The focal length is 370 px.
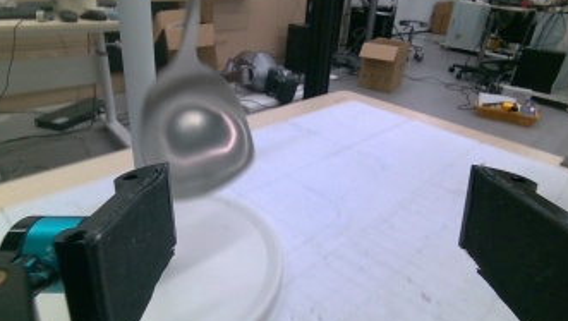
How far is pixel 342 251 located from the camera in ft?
1.13

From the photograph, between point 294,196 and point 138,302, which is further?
point 294,196

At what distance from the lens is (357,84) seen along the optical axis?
10.410ft

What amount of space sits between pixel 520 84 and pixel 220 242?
3547 mm

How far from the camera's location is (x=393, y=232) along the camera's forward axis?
375 millimetres

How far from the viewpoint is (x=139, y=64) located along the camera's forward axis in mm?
233

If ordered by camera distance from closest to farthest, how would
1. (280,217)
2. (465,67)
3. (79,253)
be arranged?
(79,253)
(280,217)
(465,67)

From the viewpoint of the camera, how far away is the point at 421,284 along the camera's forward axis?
1.032ft

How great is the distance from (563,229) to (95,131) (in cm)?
229.3

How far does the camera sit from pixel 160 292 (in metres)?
0.28

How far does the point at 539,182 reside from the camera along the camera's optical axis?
49.1 cm

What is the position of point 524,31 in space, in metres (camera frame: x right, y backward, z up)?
(2.306, -3.585, 1.236)

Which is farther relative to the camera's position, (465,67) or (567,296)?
(465,67)

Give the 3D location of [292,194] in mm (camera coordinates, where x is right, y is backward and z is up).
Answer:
(10, -426, -39)

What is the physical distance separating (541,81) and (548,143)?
107.0 centimetres

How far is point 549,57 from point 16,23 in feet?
11.46

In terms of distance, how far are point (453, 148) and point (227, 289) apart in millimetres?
434

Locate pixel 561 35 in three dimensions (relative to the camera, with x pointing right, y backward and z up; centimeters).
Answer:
(235.9, -316.9, 106.3)

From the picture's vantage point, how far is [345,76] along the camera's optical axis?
11.069 ft

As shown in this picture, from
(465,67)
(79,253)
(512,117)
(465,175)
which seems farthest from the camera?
(465,67)

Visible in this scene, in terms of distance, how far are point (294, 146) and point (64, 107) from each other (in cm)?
217.3

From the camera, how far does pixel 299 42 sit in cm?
323.9

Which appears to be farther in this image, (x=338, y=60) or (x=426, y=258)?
(x=338, y=60)
